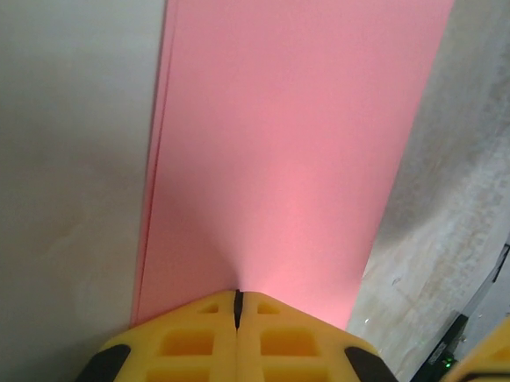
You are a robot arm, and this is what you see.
Within 0.033 metres, is the end effector aimed at the pink sheet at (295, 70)? Return JSON. -> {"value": false}
Depth of the pink sheet from the viewer, in meters? Return JSON. -> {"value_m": 0.079}
